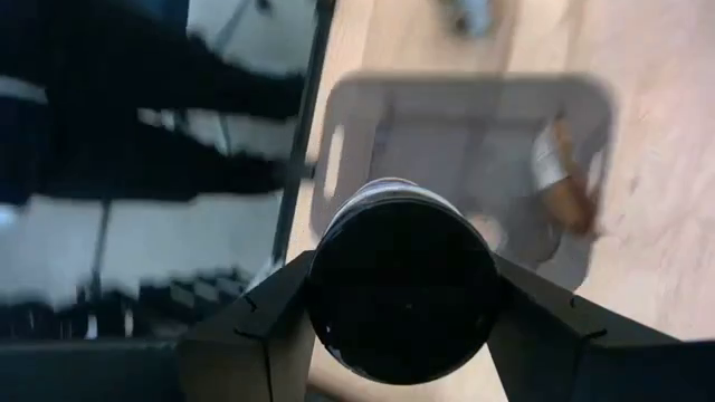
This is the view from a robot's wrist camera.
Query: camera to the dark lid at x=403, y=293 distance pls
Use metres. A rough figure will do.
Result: 0.08 metres
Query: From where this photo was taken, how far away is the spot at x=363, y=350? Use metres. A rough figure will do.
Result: 0.08 metres
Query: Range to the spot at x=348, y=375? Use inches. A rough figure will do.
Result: 14 inches
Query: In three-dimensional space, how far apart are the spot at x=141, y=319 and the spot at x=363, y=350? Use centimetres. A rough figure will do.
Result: 49 centimetres
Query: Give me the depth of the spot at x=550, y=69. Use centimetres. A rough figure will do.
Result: 29 centimetres
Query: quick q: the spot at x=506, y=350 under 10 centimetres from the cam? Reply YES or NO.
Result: YES
